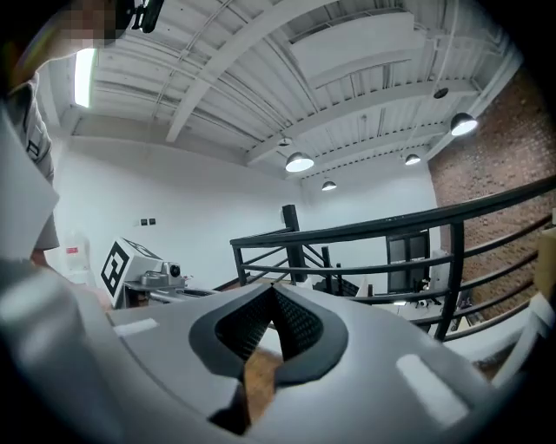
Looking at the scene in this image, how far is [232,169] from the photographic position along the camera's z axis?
2.810 meters

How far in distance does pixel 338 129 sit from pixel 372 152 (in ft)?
8.154

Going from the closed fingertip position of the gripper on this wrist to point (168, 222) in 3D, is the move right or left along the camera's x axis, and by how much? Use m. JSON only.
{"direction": "left", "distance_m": 1.604}

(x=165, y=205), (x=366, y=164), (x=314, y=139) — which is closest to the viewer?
(x=165, y=205)

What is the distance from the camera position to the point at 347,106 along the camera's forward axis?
1713mm

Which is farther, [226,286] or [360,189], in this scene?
[360,189]

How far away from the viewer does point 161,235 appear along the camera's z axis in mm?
1564

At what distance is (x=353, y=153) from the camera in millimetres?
3378

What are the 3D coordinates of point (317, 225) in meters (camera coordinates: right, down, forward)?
(1.962, 0.273, 5.842)

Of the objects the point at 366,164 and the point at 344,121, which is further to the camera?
the point at 366,164

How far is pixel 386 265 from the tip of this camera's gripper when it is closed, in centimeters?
68.9

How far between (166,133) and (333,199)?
231.88 inches

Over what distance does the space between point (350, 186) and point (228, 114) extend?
5.126 m

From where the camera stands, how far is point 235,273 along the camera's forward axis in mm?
2536

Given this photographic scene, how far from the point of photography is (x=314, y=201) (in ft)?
19.420

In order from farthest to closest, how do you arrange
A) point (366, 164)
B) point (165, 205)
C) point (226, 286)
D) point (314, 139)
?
1. point (366, 164)
2. point (314, 139)
3. point (226, 286)
4. point (165, 205)

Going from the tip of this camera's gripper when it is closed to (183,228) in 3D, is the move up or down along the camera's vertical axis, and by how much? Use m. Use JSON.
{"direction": "down", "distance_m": 0.099}

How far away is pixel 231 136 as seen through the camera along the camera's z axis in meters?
2.436

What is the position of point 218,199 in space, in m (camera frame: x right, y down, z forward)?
(-1.108, -0.380, 2.455)

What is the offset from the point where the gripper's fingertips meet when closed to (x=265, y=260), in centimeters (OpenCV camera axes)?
(-23.2, 100.9, 314.5)

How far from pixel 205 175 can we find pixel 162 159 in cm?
83.0

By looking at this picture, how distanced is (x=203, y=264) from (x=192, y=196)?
1.187 metres

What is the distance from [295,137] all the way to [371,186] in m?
4.118

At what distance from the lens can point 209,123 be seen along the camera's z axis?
75.16 inches

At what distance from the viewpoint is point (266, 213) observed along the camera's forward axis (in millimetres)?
3613

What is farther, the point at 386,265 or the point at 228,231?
the point at 228,231

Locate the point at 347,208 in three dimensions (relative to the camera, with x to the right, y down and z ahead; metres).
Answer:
(3.088, -0.447, 5.108)
